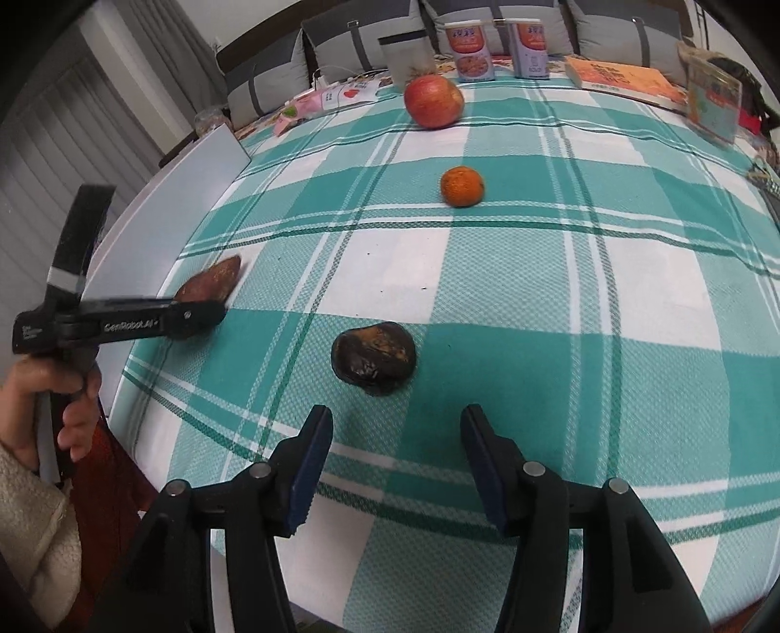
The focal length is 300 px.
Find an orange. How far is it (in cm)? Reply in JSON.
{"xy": [462, 186], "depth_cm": 18.3}
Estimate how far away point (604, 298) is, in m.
0.132
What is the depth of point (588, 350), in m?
0.123
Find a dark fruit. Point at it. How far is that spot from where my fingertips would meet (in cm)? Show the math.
Where the fingertips would meet: at (396, 417), depth ≈ 12.9 cm
Dark fruit: at (374, 356), depth ≈ 13.0 cm
Ahead = object depth - fingertip depth = 13.0 - 12.9 = 0.1 cm
Right of the fingertips ≈ -1.0 cm
Down from the fingertips ≈ -2.7 cm
Distance = sqrt(ahead^2 + right^2 + down^2) = sqrt(0.1^2 + (-1.0)^2 + (-2.7)^2) = 2.9 cm
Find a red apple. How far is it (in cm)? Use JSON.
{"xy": [433, 101], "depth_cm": 23.9}
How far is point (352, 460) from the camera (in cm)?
13.5
